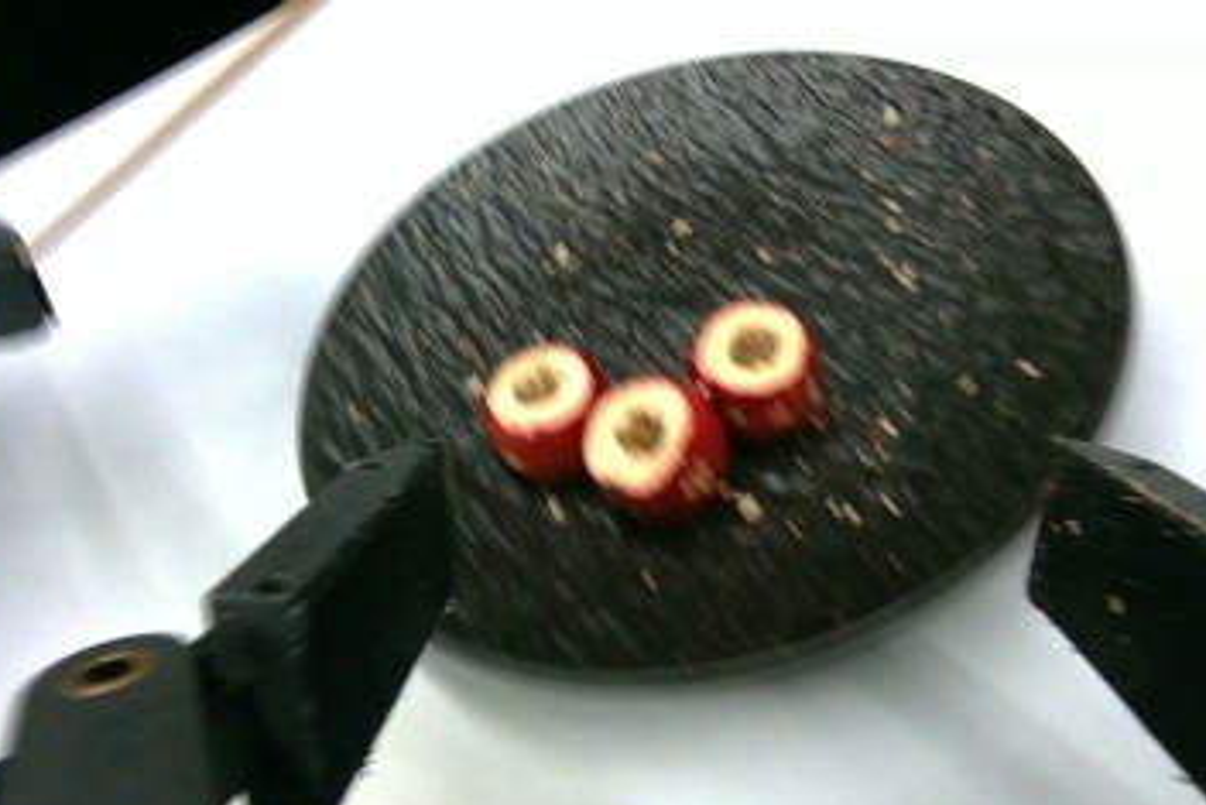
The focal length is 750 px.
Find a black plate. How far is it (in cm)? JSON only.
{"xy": [830, 183], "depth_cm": 21.4}
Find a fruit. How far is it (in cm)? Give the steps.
Pixel: (656, 440)
Endpoints: (604, 395), (708, 499)
Size in the image = √((708 − 604)² + (499 − 395)²) = 147 px
Physical size ≈ 3.2 cm
Depth = focal length × physical size ÷ size in the image = 750 × 3.2 ÷ 147 = 16.3 cm
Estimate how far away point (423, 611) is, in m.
0.084
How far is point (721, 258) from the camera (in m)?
0.211
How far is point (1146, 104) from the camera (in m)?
0.219
